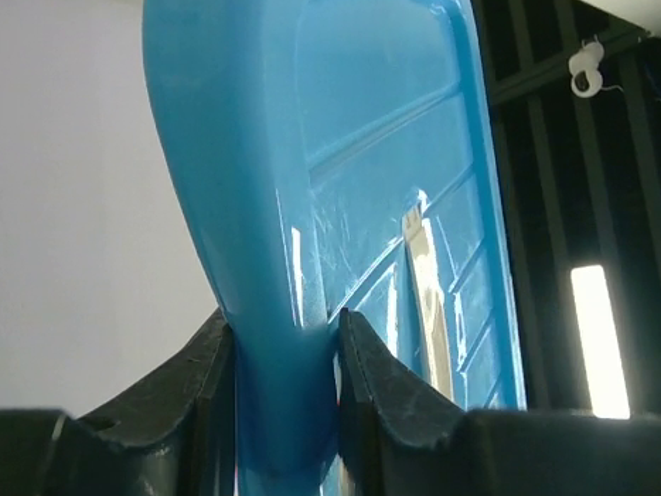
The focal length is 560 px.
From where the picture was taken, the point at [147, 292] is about 73.3 centimetres away.
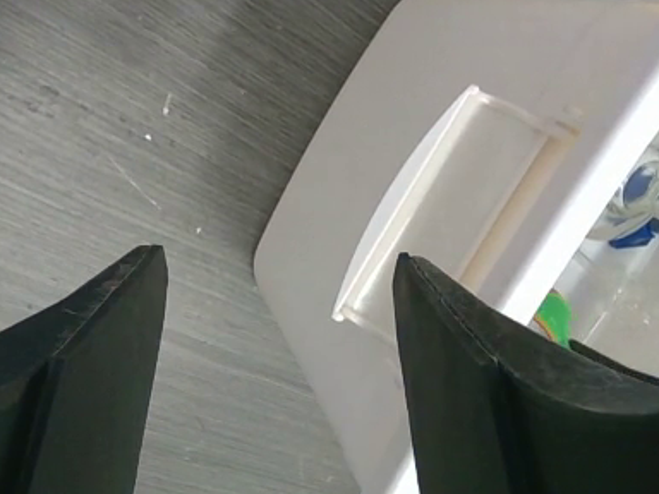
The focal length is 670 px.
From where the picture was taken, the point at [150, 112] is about 29.7 centimetres away.
